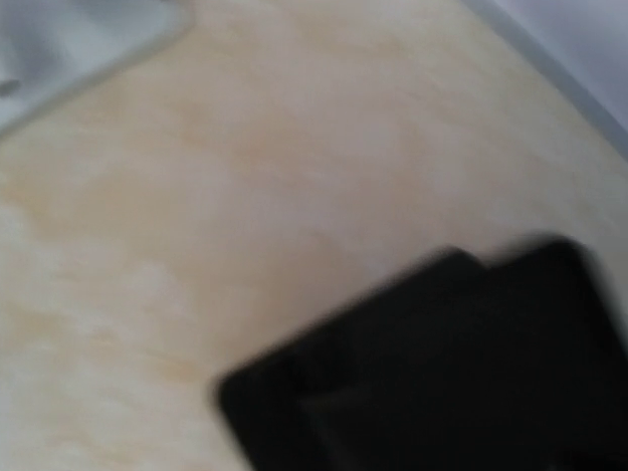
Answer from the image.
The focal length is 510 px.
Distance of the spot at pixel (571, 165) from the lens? ~9.3 in.
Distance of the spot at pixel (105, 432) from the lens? ~6.5 in.
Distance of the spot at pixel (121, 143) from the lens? ~7.5 in.
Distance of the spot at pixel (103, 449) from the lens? ~6.4 in.
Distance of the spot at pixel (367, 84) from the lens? ~8.6 in.
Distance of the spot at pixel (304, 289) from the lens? ~7.6 in.
